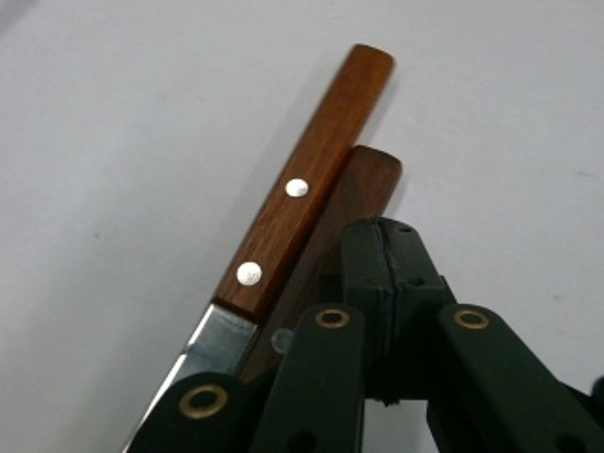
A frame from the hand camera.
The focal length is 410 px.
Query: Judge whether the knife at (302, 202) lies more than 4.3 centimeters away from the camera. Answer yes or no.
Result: yes
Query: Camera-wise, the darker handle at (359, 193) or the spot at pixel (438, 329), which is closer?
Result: spot at pixel (438, 329)
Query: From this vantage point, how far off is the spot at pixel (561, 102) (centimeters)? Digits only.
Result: 13.9
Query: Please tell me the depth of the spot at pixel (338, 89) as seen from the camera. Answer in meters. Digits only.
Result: 0.131
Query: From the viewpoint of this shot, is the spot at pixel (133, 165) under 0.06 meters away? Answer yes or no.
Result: no
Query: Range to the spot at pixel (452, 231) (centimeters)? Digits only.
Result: 11.8
